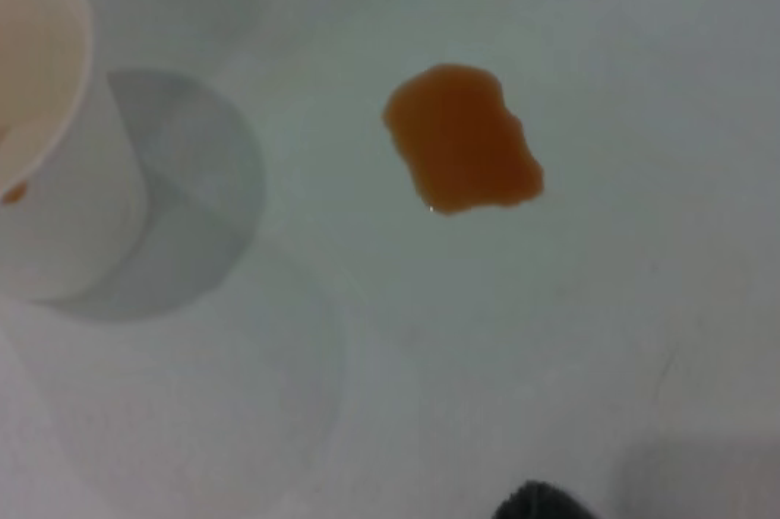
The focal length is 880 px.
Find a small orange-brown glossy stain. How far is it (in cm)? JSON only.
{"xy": [461, 144], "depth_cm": 27.1}
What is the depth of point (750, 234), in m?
0.26
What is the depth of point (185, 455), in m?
0.23
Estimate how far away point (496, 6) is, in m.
0.29
